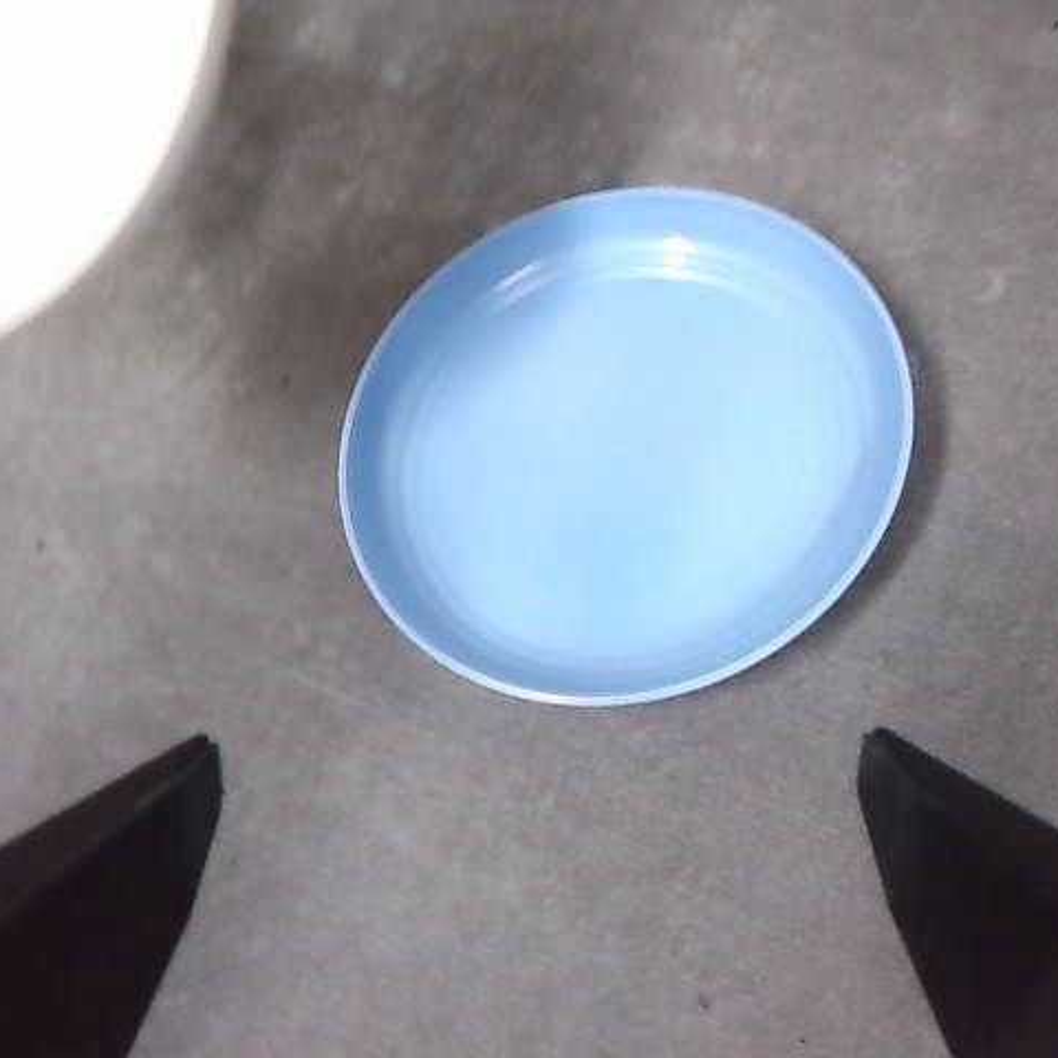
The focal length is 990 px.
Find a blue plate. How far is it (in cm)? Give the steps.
Location: (629, 441)
Opposite edges: (362, 579), (889, 315)
Size in the image = sqrt((889 - 362)^2 + (579 - 315)^2) = 589 px
Real size ≈ 19.9 cm
Depth = focal length * real size / size in the image = 990 * 19.9 / 589 = 33.4 cm
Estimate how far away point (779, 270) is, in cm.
36.4
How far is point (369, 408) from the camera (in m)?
0.373
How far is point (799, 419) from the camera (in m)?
0.348
